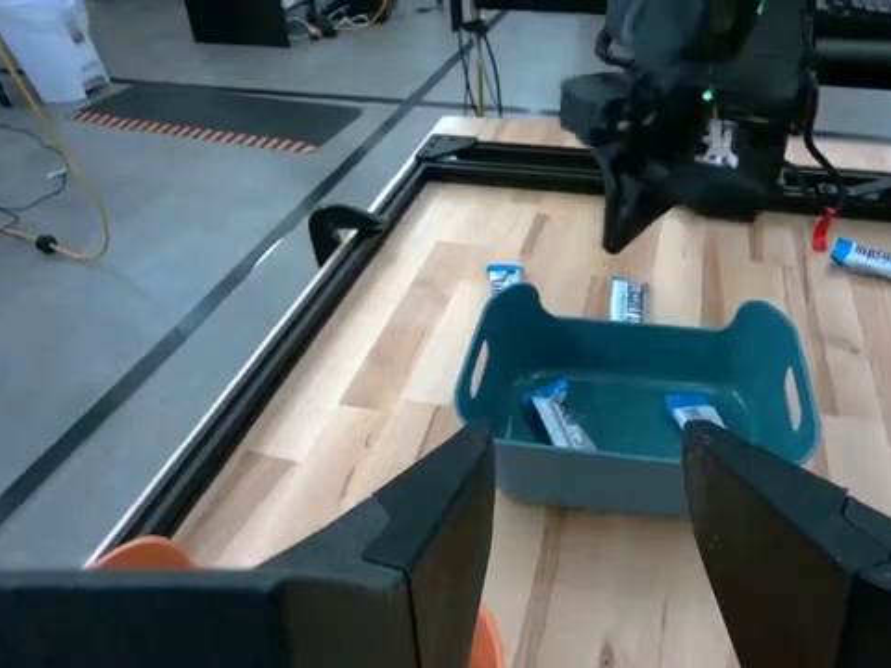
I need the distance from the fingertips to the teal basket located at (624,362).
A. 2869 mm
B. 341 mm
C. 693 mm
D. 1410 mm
B. 341 mm
